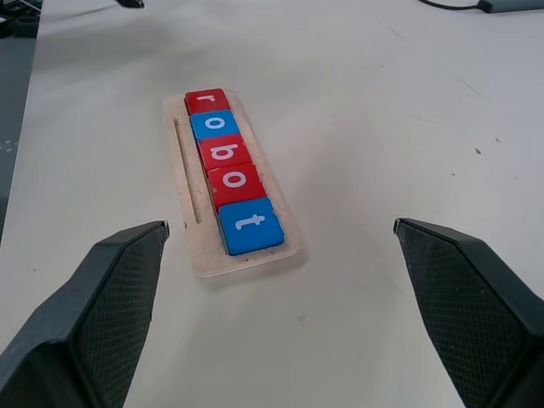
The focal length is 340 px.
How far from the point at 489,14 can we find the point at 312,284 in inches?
18.47

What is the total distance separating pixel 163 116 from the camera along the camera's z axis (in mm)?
280

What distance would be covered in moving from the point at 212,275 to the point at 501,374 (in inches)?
5.74

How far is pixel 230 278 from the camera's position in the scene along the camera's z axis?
0.608 ft

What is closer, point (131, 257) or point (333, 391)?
point (131, 257)

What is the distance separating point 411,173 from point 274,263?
0.123 metres

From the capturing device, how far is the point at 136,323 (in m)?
0.077

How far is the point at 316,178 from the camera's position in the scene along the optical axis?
9.17 inches

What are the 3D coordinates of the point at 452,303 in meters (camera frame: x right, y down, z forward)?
(0.042, 0.022, 0.075)

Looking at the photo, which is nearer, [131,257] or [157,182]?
[131,257]

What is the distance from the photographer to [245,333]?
166mm

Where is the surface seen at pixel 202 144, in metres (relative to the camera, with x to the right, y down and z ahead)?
(-0.045, -0.041, 0.235)

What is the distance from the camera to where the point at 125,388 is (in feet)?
0.237

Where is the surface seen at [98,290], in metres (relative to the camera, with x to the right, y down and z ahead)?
(-0.032, 0.016, 0.063)

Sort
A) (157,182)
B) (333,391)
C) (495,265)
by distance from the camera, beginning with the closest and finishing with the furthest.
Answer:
(495,265)
(333,391)
(157,182)

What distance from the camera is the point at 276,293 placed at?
18.0 centimetres

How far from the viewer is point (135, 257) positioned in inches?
3.08

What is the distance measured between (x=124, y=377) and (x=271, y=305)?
11.1 centimetres

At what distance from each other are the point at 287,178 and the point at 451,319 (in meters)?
0.165

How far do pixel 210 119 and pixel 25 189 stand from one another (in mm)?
137

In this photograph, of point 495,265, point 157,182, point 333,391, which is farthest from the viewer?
point 157,182

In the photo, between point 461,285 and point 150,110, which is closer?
point 461,285

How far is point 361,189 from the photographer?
0.228 metres
